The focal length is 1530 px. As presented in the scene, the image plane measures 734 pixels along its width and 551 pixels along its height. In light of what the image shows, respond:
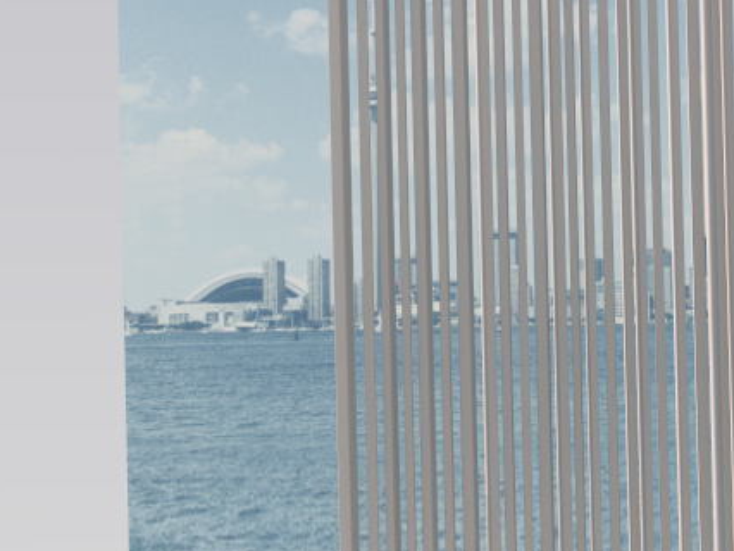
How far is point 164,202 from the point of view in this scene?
109ft

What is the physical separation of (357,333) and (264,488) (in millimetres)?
3876

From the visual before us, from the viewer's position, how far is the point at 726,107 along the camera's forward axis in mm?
2244

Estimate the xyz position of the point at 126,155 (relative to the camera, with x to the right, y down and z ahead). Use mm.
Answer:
(-5223, -2596, 33305)

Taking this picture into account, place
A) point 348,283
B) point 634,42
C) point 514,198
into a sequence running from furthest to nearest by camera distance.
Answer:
point 514,198 → point 634,42 → point 348,283

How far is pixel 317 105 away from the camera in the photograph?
3260cm

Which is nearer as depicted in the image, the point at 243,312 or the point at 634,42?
the point at 634,42

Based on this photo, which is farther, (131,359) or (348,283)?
(131,359)

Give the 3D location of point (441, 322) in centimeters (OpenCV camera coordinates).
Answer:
(10, 6, 207)

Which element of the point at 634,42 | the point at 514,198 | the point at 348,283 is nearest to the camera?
the point at 348,283

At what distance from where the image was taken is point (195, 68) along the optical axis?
33089 millimetres

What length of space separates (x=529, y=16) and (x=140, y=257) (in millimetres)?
31450

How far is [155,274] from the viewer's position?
33.1 m

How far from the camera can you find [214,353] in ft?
108

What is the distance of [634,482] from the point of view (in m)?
2.16

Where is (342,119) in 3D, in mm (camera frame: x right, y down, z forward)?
(-33, -206, 2032)

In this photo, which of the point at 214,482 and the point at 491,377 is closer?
the point at 491,377

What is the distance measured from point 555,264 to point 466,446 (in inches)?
11.4

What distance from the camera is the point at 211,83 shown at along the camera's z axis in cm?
3301

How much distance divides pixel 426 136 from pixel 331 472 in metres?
30.5

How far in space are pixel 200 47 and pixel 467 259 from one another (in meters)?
31.6

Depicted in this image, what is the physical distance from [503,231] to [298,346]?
100.0 ft

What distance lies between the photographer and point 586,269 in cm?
217
